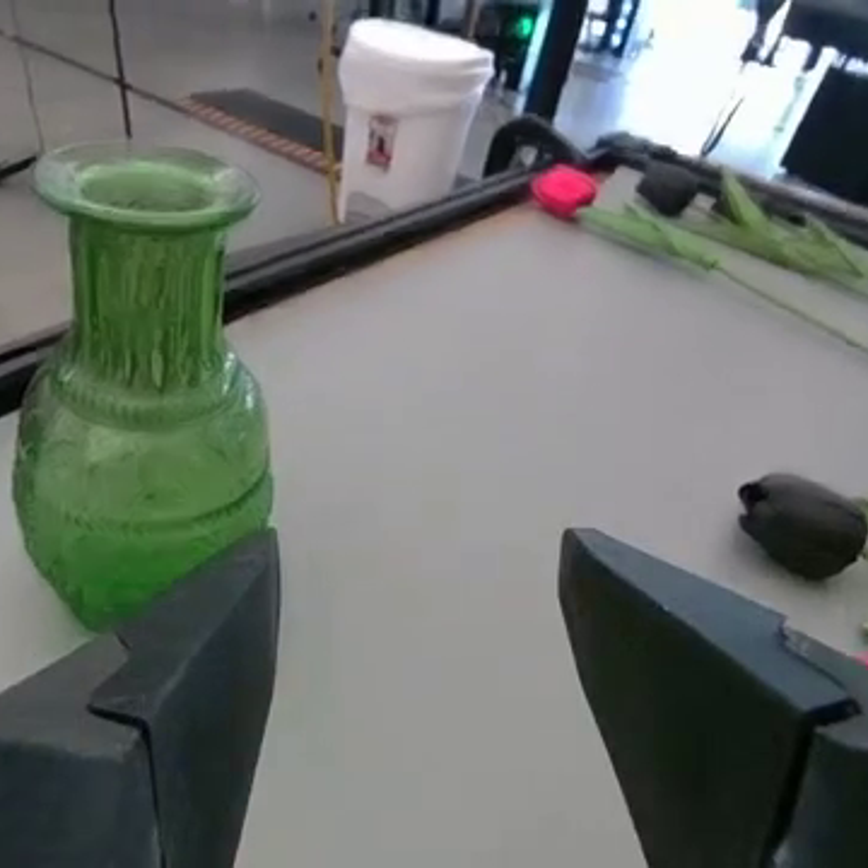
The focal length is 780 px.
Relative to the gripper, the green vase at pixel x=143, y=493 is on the left.
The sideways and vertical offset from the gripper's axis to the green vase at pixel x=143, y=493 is 6.2 cm left and 2.3 cm down.
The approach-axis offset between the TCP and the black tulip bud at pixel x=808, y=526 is 17.2 cm.
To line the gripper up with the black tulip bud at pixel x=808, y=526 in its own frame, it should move 16.4 cm right and 7.6 cm down.
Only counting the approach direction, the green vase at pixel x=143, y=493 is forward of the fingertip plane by 8.2 cm.
